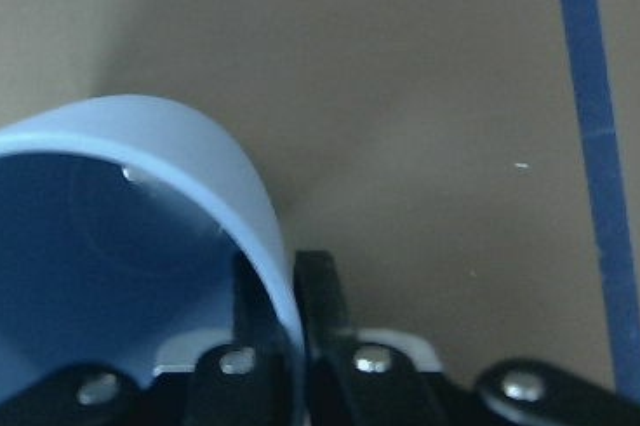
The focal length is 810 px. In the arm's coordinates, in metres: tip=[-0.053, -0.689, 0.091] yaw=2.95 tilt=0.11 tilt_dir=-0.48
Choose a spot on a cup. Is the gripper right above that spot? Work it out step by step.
Cup: at (70, 237)
Going straight down, the gripper lands at: (284, 302)
Error right in the picture ≈ -0.067 m
Error up in the picture ≈ -0.013 m, after correcting for the viewing angle (in raw pixels, the point is above the landing spot)
Picture right, in the arm's axes = (cos(yaw), sin(yaw)) = (cos(2.95), sin(2.95)) = (-0.982, 0.190)
Picture up, in the arm's axes = (-sin(yaw), cos(yaw)) = (-0.190, -0.982)
Move = error right · picture right + error up · picture up = -0.067 · (-0.982, 0.190) + (-0.013) · (-0.190, -0.982) = (0.068, 0.000) m
New position = tip + move = (-0.053, -0.689) + (0.068, 0.000) = (0.015, -0.689) m
Distance to move = √(0.068² + 0.000²) = 0.068 m
Lined up (within 0.02 m)? 0.068 ≥ 0.02, so no
